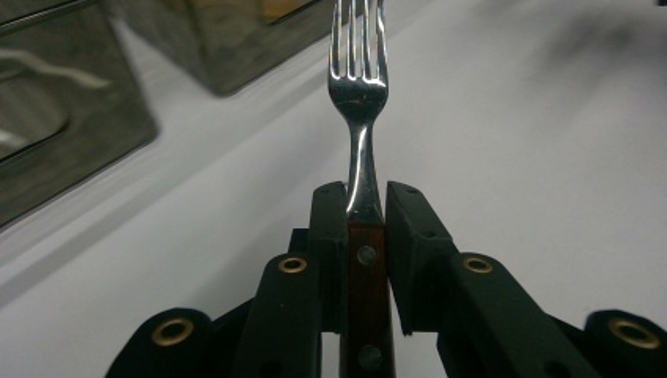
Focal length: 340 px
How far back from the lens is the point at <486, 233>? I need it in millimetres. A rough figure will do.
172 millimetres
Camera-to-fork located at <359, 87> range? I need it in millimetres. A rough figure will do.
117 millimetres
what depth is the point at <7, 230> at
I need it in millimetres. A rough figure will do.
149 millimetres
camera to the point at <327, 292> longer than camera to the point at <595, 109>? (yes/no)
no
Work out how far the fork located at <359, 87> is from the point at <595, 109>. I need it in millimetres. A rough figure will do.
204 millimetres
How much distance separates the camera from the point at <243, 230>? I need it in millimetres. A rough figure will do.
160 millimetres
